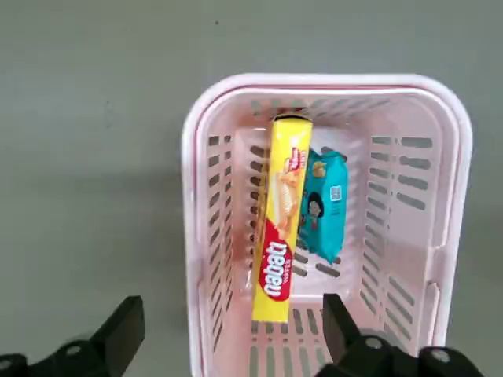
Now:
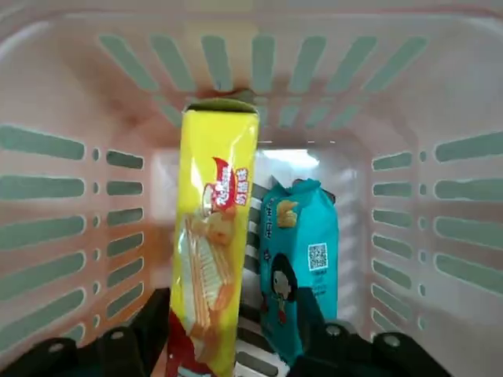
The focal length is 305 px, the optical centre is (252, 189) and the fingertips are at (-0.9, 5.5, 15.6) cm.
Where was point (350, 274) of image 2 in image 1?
[353, 204]
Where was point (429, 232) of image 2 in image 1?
[395, 181]
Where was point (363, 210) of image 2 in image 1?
[364, 166]
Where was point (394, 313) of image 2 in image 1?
[376, 225]
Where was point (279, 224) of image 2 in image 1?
[314, 175]
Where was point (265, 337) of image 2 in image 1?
[302, 240]
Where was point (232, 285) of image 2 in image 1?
[297, 205]
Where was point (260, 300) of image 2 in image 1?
[300, 218]
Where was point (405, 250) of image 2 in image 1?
[383, 190]
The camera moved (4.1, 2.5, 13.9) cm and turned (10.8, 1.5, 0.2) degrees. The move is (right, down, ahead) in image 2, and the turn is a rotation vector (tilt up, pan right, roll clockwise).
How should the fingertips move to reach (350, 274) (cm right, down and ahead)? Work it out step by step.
Same point in image 1: (353, 204)
Lens distortion: small, but the shift is too small to rely on once the turn is undone
Depth by eye ≈ 22.2 cm
Right of the camera = (x − centre x) × depth / focal length = (350 − 252) × 22.2 / 305 = 7.1 cm
Down from the camera = (y − centre y) × depth / focal length = (274 − 189) × 22.2 / 305 = 6.2 cm
From the fingertips = (right, down, depth) − fingertips = (7.1, 6.2, 22.2) − (-0.9, 5.5, 15.6) = (8.0, 0.7, 6.6) cm
Between the fingers? no
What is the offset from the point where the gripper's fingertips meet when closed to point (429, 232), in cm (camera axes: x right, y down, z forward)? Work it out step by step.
Same point in image 1: (395, 181)
Lens distortion: small
Without the rotation = (395, 181) rotated by (-10.8, -1.5, -0.2) degrees = (387, 238)
Parallax in x = 387 − 429 = -42 px
Pixels from centre = 387 − 252 = 135 px
Depth = (focal length × move right − pixels from centre × move ahead) / parallax = (305 × 4.1 − 135 × 13.9) / (-42) = (1250.5 − 1876.5) / (-42) = -626 / (-42) = 14.9 cm
Right of the camera = (x − centre x) × depth / focal length = (429 − 252) × 14.9 / 305 = 8.6 cm
Down from the camera = (y − centre y) × depth / focal length = (232 − 189) × 14.9 / 305 = 2.1 cm
From the fingertips = (right, down, depth) − fingertips = (8.6, 2.1, 14.9) − (-0.9, 5.5, 15.6) = (9.5, -3.4, -0.7) cm
Between the fingers? no
